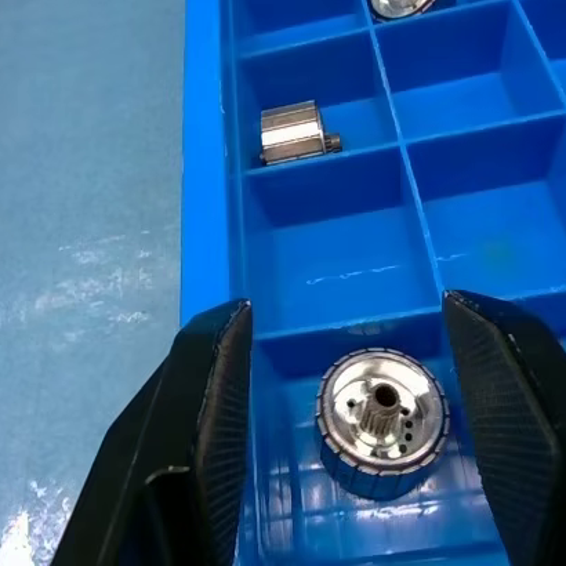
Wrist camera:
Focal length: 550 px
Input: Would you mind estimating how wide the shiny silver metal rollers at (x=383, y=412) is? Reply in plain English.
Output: For the shiny silver metal rollers at (x=383, y=412), the width is 1.3 inches.
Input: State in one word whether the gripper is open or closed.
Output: Open
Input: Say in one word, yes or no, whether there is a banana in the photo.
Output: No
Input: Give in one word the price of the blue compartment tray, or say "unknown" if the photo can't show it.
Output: Unknown
